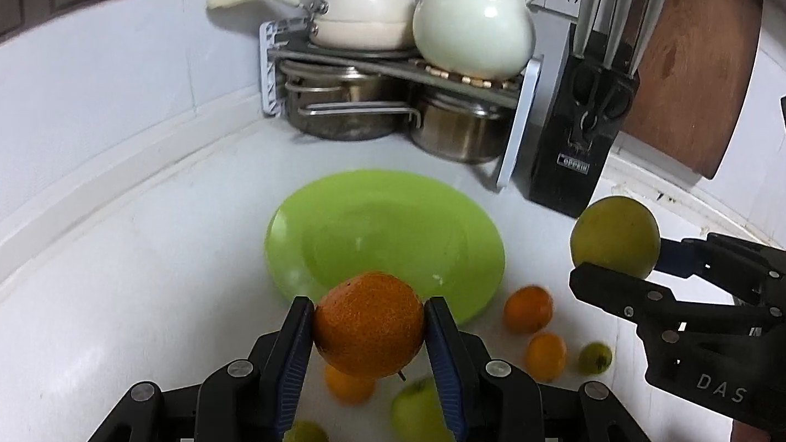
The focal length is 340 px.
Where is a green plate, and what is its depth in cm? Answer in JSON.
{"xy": [384, 239], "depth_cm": 32.5}
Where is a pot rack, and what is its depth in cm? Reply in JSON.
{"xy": [389, 66], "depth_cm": 38.7}
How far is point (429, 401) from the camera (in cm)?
16.5
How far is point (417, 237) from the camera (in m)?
0.329
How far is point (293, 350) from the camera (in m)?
0.085
